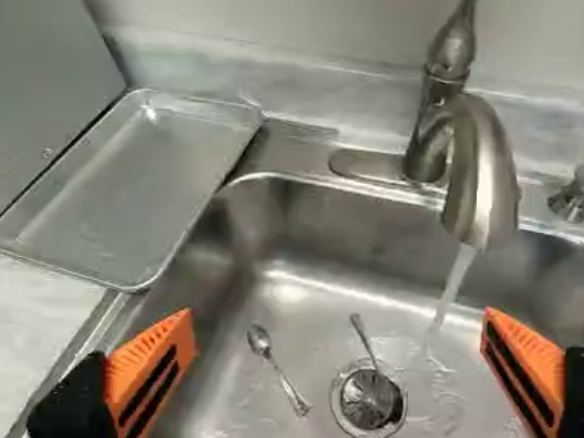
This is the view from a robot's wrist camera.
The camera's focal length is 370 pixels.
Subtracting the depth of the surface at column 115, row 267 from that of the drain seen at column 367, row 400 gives 7.7 centimetres.
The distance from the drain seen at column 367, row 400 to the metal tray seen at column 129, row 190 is 45.6 centimetres.
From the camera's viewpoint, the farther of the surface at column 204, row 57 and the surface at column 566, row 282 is the surface at column 204, row 57.
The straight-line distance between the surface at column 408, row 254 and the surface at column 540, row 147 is 23.6 centimetres.
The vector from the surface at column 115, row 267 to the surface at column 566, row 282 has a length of 56.4 centimetres.
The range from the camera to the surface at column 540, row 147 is 47.2 centimetres.
